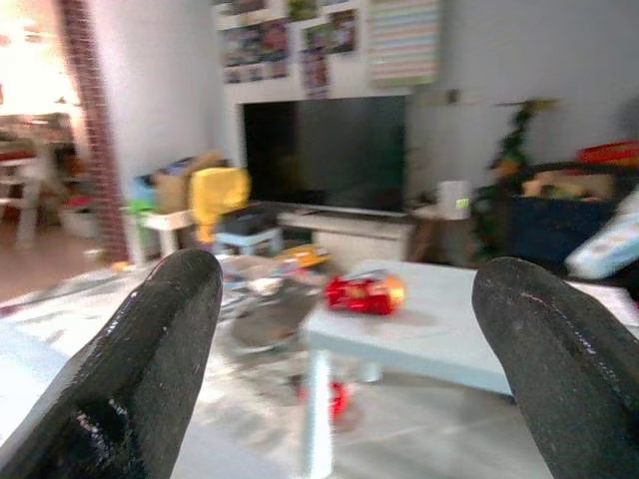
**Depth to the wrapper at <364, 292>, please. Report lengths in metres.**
Approx. 0.997 metres

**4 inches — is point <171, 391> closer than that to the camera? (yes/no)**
Yes

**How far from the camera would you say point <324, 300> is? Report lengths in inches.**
Approx. 40.7 inches

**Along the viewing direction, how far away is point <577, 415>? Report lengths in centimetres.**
Approx. 6.6 centimetres

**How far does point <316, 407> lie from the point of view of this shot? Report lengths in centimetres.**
Approx. 103.4 centimetres

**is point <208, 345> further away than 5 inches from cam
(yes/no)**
No

